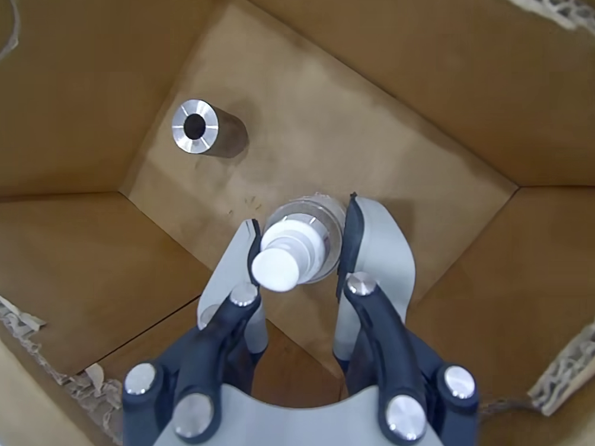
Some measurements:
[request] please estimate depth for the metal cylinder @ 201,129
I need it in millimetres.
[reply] approximately 208 millimetres
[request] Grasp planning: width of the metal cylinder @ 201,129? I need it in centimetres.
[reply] approximately 3.3 centimetres
